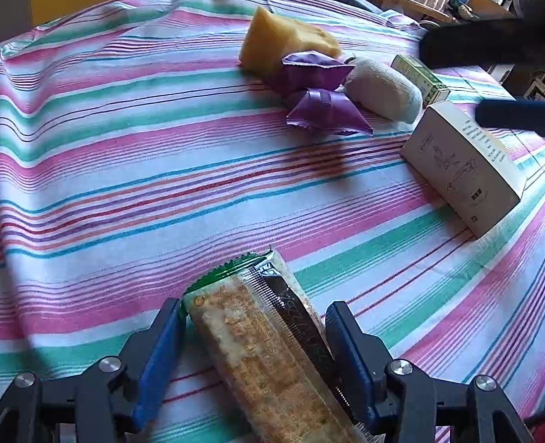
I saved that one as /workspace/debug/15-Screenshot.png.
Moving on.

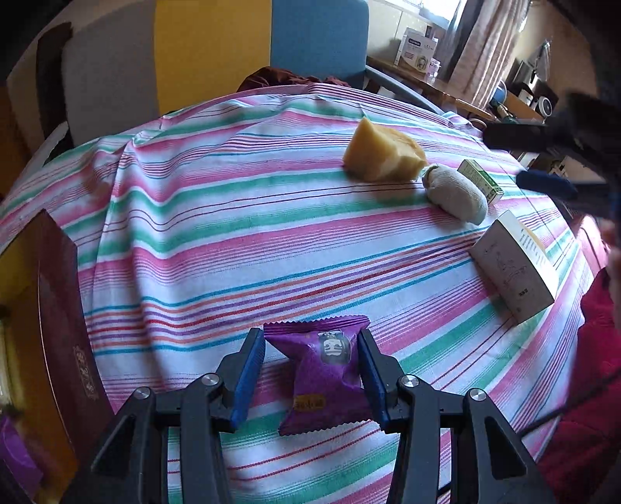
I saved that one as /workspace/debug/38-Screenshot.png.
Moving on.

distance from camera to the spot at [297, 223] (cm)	18.1
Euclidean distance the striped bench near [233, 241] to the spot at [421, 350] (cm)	15.2
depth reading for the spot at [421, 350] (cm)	14.2
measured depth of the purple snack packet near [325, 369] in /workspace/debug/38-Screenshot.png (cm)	9.8
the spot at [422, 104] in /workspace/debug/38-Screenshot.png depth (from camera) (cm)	52.2
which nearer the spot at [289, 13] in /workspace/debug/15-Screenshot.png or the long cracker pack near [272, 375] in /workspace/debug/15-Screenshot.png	long cracker pack near [272, 375] in /workspace/debug/15-Screenshot.png
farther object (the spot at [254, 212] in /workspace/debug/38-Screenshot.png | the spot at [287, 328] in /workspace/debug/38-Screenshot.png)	spot at [254, 212] in /workspace/debug/38-Screenshot.png
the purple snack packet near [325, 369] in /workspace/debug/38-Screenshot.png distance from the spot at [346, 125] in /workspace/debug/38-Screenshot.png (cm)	31.8
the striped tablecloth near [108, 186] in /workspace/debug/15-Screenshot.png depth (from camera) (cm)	14.7
